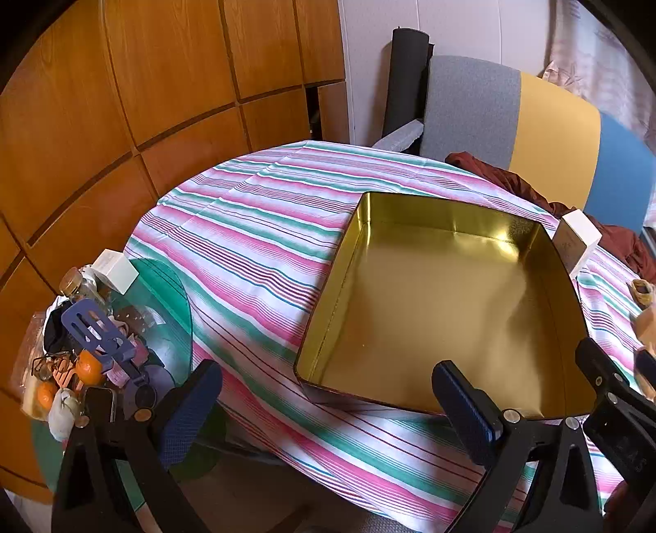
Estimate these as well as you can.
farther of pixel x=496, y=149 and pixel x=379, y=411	pixel x=496, y=149
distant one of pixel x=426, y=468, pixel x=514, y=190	pixel x=514, y=190
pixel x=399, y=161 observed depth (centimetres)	50.0
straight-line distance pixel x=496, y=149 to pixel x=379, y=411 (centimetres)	100.8
